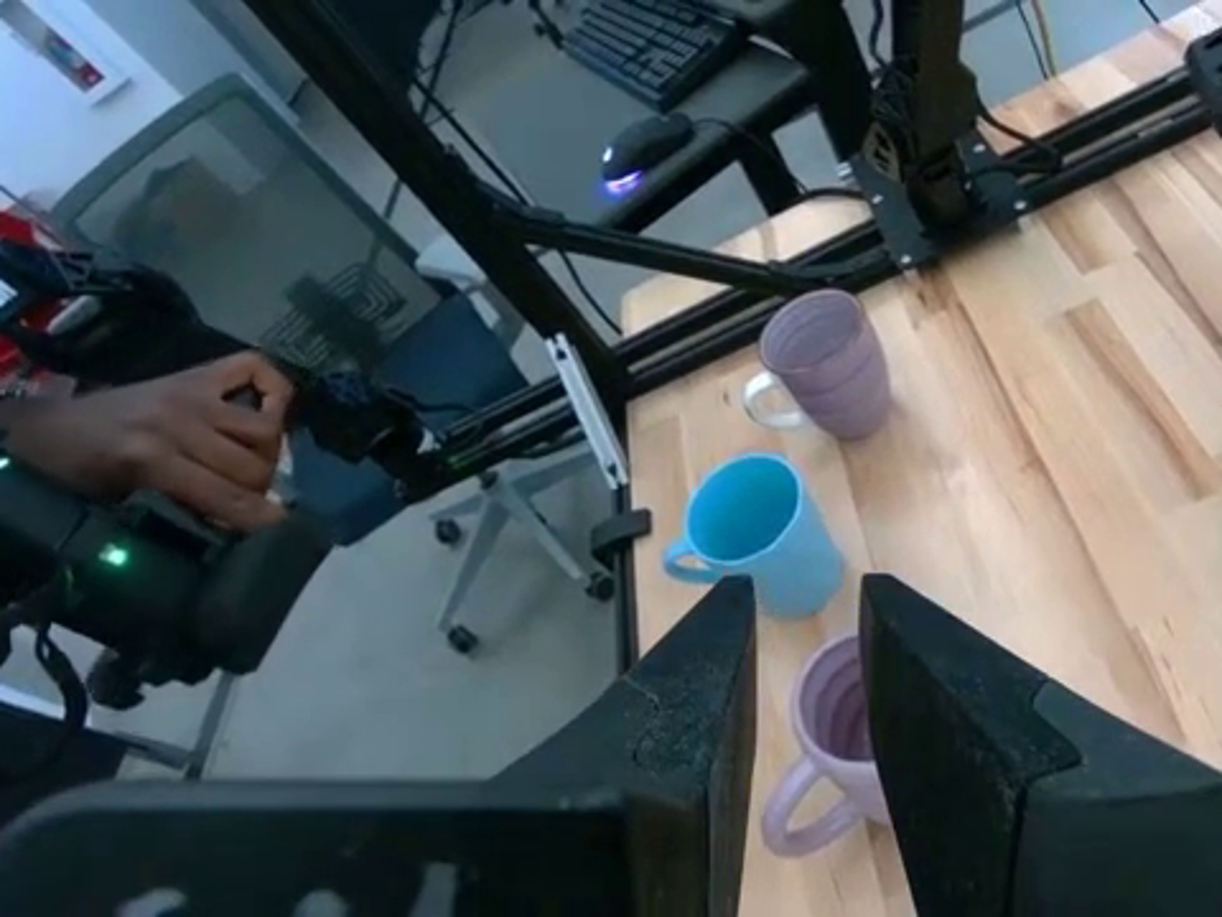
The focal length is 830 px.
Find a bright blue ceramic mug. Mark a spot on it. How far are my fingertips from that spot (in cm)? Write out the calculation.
Where the fingertips would meet: pixel (816, 604), depth ≈ 10.9 cm
Bright blue ceramic mug: pixel (752, 482), depth ≈ 58.7 cm
Forward = object depth - fingertip depth = 58.7 - 10.9 = 47.8 cm
Right of the fingertips ≈ 0.1 cm
Down from the fingertips ≈ -0.5 cm
Total distance = √(forward² + right² + down²) = √(47.8² + 0.1² + (-0.5)²) = 47.8 cm
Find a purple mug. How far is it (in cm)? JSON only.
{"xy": [831, 699], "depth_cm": 47.1}
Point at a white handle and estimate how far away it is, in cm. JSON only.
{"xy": [780, 421], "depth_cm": 67.5}
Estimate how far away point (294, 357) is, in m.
1.75
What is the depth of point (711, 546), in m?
0.58
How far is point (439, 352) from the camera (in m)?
1.78
